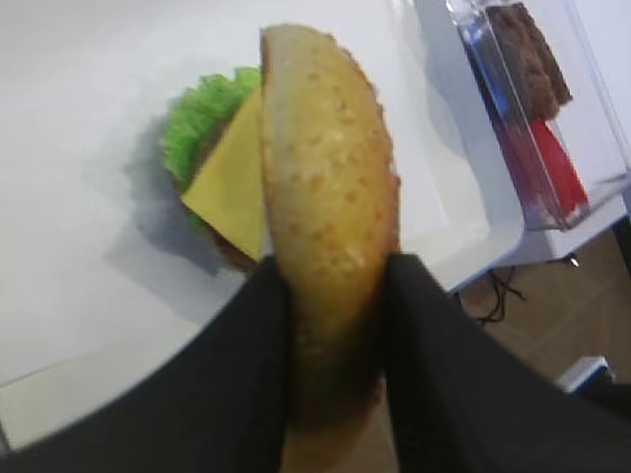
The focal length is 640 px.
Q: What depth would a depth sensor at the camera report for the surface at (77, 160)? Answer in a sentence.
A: It's about 12.0 inches away.
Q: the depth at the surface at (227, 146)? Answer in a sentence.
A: It's 11.8 inches away.
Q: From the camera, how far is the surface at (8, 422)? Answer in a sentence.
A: It's about 10.8 inches away.
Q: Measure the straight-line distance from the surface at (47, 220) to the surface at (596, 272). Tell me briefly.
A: 73.9 inches or so.
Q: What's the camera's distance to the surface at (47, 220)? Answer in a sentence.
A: The surface at (47, 220) sits about 11.6 inches away.
